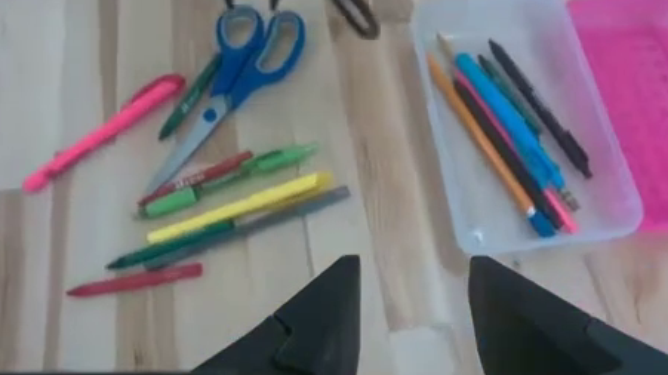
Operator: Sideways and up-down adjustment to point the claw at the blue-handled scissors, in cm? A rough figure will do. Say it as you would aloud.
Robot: left by eleven centimetres and up by one centimetre
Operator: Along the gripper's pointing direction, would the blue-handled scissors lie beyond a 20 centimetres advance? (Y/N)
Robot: Y
